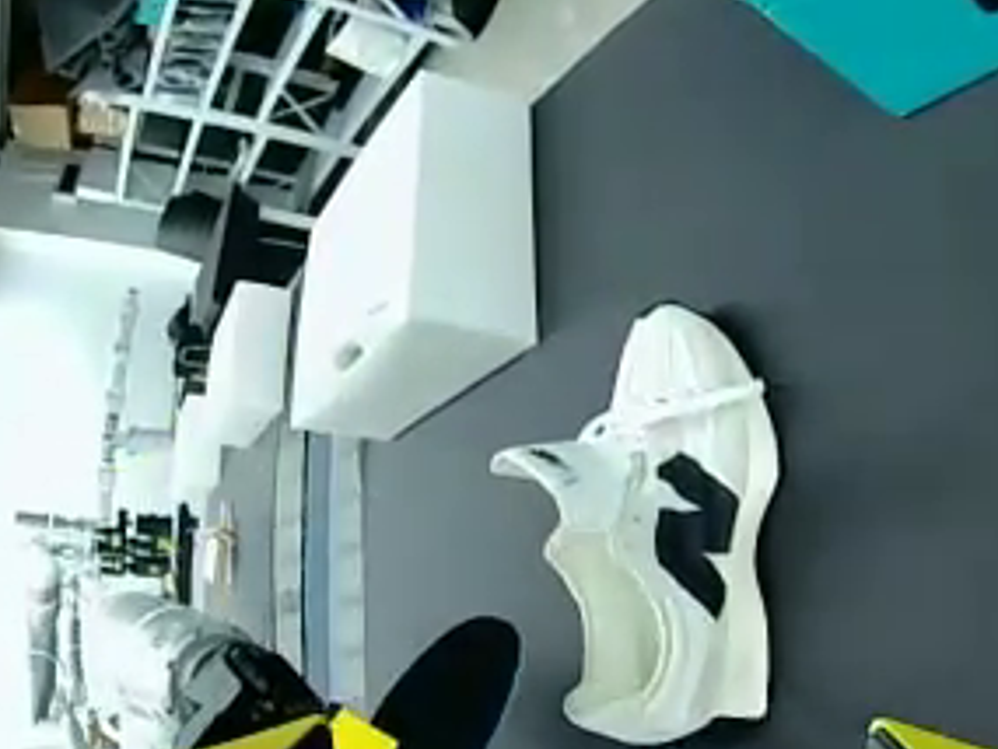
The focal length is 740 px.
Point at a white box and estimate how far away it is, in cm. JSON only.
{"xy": [421, 250], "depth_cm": 63.3}
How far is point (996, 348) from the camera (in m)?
0.351
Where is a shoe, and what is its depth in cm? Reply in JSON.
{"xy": [663, 488], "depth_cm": 43.9}
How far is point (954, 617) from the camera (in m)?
0.357
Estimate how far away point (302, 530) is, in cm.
135.8
